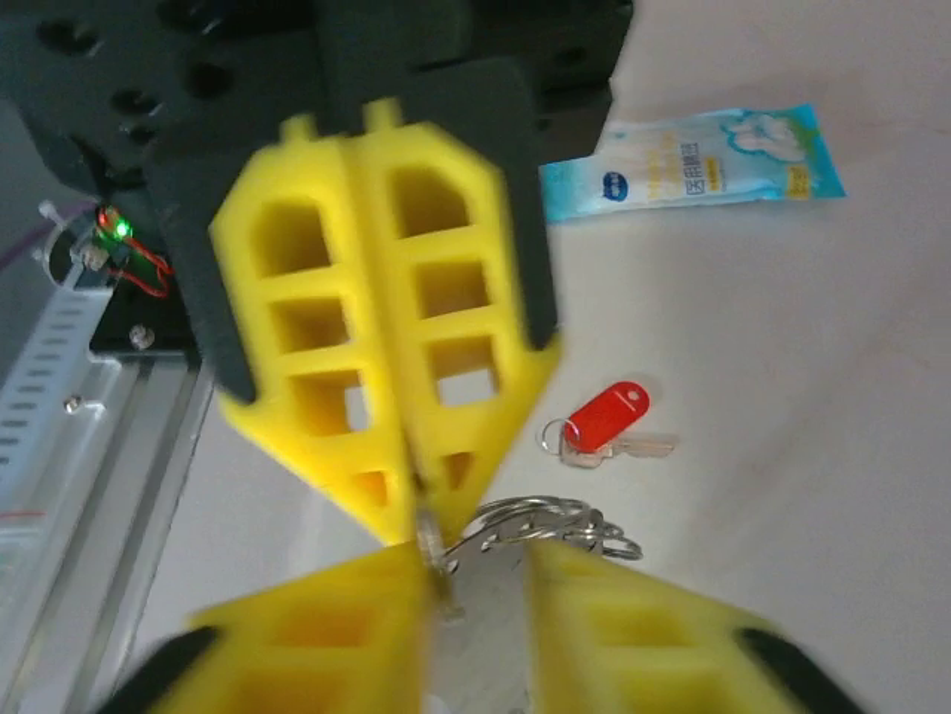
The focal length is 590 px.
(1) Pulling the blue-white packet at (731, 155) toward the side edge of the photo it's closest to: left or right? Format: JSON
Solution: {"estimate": "right"}
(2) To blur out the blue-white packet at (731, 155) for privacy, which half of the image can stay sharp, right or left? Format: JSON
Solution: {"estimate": "left"}
